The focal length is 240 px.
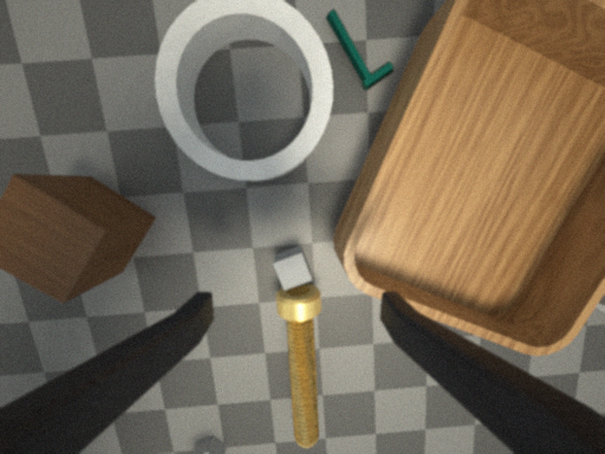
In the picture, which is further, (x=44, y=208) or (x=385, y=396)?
(x=385, y=396)

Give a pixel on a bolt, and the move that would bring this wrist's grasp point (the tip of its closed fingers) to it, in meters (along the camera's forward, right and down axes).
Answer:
(301, 357), offset (0.058, 0.002, 0.054)

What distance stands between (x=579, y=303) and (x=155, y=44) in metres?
0.31

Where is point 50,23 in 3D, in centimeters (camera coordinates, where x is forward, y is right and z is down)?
(14.9, -15.4, -12.4)

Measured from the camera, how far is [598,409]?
21.2 centimetres

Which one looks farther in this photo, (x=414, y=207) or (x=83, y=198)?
(x=414, y=207)

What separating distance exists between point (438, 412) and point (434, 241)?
15.1 cm

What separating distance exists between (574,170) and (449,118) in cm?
9.9

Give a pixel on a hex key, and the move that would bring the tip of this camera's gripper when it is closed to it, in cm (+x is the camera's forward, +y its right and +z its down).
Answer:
(355, 54), offset (4.2, 3.5, -14.1)

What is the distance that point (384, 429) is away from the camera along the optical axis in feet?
0.69

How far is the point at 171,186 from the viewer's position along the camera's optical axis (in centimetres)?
16.8

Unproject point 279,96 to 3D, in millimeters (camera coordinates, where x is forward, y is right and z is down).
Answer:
(160, -15, -85)

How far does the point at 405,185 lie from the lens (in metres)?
0.17

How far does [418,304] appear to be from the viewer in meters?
0.14

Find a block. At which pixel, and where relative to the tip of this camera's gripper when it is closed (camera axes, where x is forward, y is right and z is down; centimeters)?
[292, 267], offset (5.2, -0.4, -0.9)

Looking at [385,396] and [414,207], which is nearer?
[414,207]

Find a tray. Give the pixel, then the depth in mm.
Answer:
(490, 175), 170 mm

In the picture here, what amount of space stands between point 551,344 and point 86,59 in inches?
13.42

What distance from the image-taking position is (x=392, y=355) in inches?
7.76

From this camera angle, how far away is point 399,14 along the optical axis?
153 millimetres

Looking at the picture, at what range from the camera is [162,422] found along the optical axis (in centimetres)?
20.2
